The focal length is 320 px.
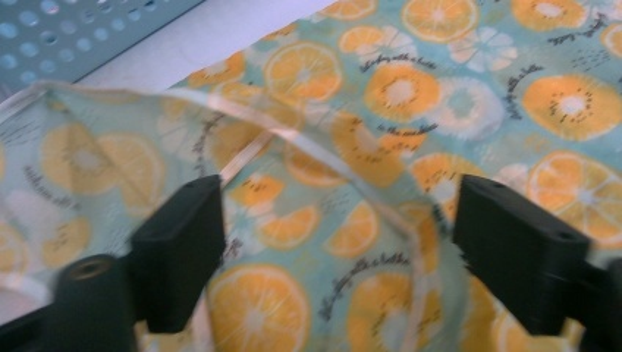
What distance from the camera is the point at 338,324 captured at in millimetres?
144

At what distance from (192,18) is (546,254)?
0.985 ft

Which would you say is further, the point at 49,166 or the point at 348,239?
the point at 49,166

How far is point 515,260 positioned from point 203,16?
0.958 ft

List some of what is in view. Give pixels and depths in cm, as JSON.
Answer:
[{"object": "fabric", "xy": [345, 198], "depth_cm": 17.3}, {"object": "cream handle strap", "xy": [323, 154], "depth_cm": 18.7}]

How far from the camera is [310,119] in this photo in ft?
0.66

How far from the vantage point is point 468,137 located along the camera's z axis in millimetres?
180

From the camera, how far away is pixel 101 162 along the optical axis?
206 millimetres

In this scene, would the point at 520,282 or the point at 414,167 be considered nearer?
the point at 520,282

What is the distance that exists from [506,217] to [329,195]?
10.6 centimetres

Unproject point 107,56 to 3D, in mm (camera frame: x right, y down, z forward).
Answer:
(-164, -96, 256)

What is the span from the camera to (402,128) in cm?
19.0

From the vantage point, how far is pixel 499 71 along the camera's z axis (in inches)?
7.77

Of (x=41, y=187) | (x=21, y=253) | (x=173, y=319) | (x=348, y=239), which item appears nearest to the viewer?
(x=173, y=319)

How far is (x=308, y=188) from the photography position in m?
0.18

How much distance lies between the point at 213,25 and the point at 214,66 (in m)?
0.06

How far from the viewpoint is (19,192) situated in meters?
0.21

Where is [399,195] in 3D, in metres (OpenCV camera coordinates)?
(0.047, 0.011, 0.170)
